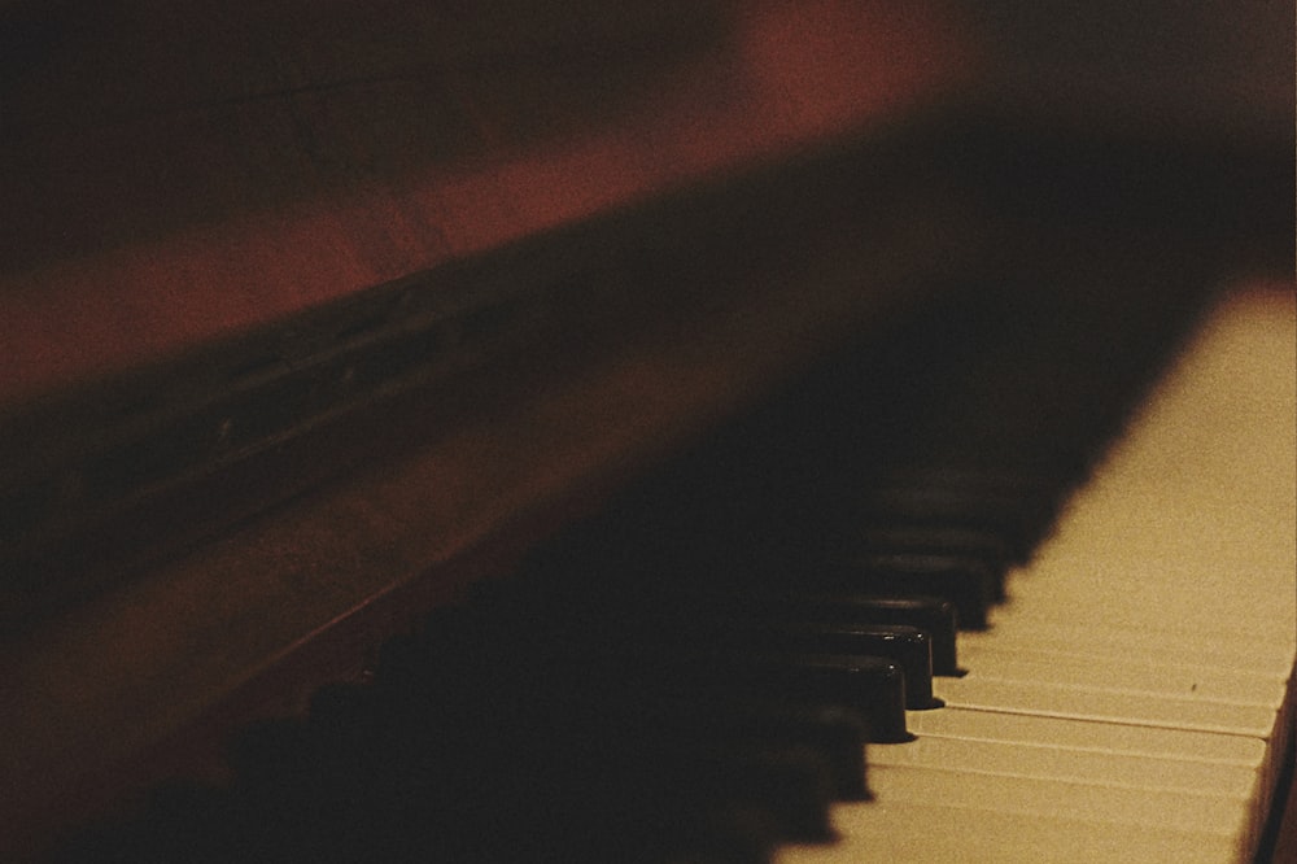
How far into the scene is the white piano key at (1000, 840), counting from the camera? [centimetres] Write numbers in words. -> Twenty-eight centimetres.
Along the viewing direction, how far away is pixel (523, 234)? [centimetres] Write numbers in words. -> Thirty-seven centimetres.
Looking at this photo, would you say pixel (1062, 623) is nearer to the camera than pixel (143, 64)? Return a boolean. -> False
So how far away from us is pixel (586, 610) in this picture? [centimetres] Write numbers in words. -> Thirty-four centimetres.
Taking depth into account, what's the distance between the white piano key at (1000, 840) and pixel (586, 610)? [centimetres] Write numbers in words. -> Eight centimetres.
